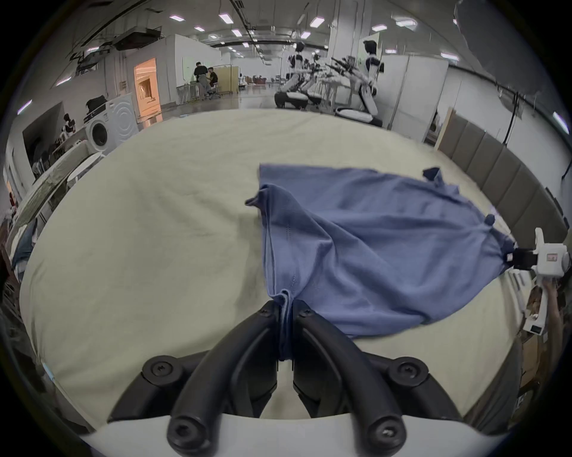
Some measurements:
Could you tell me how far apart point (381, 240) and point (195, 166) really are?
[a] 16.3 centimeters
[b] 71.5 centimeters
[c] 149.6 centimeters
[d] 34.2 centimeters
[d]
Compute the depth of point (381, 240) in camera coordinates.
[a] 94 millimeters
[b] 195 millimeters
[b]
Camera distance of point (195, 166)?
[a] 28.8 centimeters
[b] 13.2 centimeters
[a]
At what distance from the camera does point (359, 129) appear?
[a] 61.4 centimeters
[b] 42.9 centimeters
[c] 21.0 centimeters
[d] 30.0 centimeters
[a]
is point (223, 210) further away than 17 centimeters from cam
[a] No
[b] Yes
[b]
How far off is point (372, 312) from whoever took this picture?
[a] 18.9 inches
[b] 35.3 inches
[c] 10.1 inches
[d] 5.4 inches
[d]
